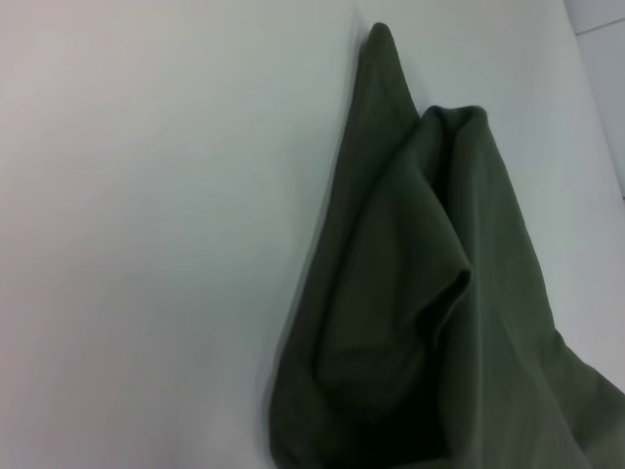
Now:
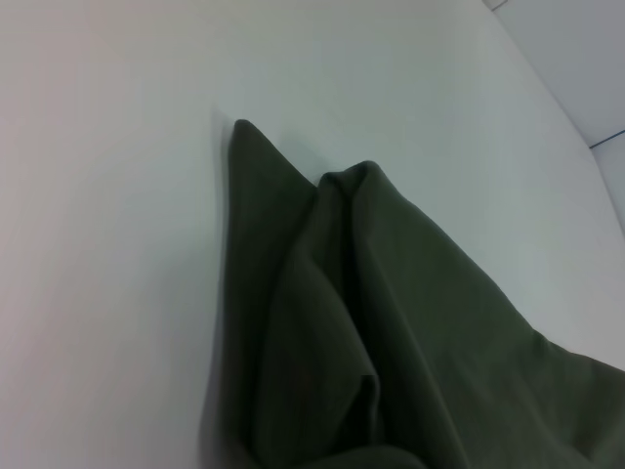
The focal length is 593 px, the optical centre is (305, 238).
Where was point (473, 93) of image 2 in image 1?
[546, 100]
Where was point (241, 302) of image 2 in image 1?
[350, 187]
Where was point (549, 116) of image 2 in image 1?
[597, 151]
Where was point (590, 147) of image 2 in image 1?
[623, 197]
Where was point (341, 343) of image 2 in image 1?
[444, 242]
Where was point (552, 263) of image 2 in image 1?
[575, 281]
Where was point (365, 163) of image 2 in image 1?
[472, 108]
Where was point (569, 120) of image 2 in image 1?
[612, 163]
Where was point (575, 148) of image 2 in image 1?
[611, 190]
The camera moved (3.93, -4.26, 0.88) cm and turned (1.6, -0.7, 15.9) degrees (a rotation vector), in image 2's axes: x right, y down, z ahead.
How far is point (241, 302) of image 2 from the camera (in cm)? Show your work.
In image 1: (350, 187)
Lens distortion: small
Without the rotation = (350, 187) rotated by (-1.6, 0.7, -15.9) degrees = (344, 192)
Shift in y = 192 - 302 = -110 px
Pixels from centre = 192 - 238 = -46 px
Depth = (focal length * move down - pixels from centre * move ahead) / shift = (593 * (-4.26) - (-46) * 0.88) / (-110) = (-2526.18 - (-40.48)) / (-110) = -2485.7 / (-110) = 22.6 cm
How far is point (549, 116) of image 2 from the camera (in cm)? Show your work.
In image 1: (597, 151)
Lens distortion: small
Without the rotation = (597, 151) rotated by (-1.6, 0.7, -15.9) degrees = (571, 90)
Shift in y = 90 - 116 = -26 px
Pixels from centre = 90 - 238 = -148 px
Depth = (focal length * move down - pixels from centre * move ahead) / shift = (593 * (-4.26) - (-148) * 0.88) / (-26) = (-2526.18 - (-130.24)) / (-26) = -2395.94 / (-26) = 92.2 cm
